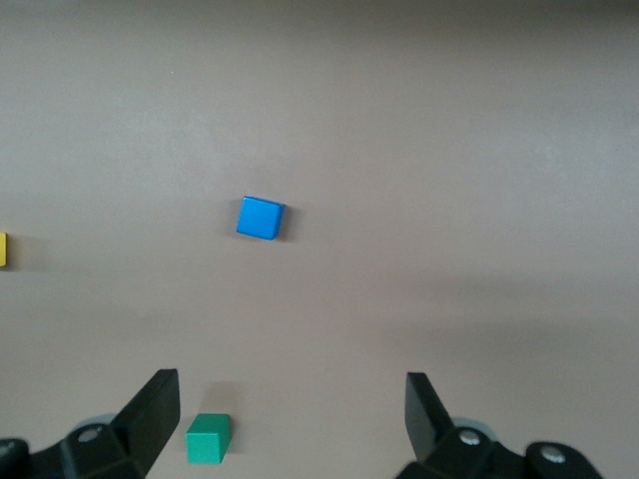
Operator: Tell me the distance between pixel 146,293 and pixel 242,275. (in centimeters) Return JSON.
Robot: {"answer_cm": 14.9}
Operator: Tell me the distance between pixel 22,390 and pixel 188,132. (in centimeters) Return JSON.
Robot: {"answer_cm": 48.6}
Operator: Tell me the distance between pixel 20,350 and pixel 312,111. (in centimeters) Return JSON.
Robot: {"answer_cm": 57.9}
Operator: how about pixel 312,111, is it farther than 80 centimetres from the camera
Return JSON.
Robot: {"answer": false}
